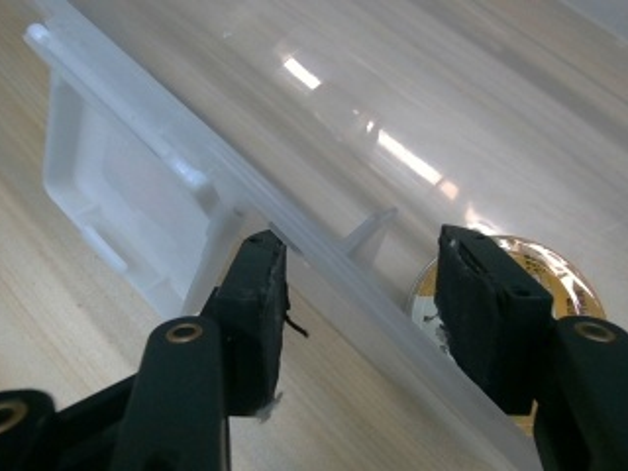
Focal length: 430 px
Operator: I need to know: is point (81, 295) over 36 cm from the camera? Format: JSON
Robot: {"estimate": false}
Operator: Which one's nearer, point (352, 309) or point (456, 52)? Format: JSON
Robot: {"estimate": "point (352, 309)"}
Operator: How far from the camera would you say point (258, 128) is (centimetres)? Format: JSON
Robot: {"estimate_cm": 20.6}
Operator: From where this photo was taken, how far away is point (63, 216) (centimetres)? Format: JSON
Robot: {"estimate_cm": 19.2}
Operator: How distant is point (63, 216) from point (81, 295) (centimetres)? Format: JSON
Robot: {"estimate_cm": 3.8}
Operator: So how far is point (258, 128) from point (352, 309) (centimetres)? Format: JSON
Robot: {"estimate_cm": 9.7}
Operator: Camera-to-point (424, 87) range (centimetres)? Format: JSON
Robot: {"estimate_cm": 21.2}
